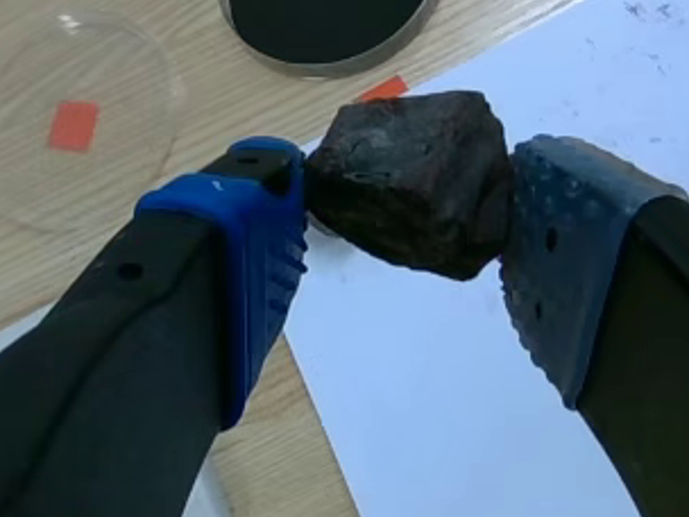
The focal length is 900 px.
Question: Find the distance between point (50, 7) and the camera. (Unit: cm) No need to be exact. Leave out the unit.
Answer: 37

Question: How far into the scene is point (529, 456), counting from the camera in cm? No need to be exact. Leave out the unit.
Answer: 29

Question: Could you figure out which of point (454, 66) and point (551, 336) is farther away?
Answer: point (454, 66)

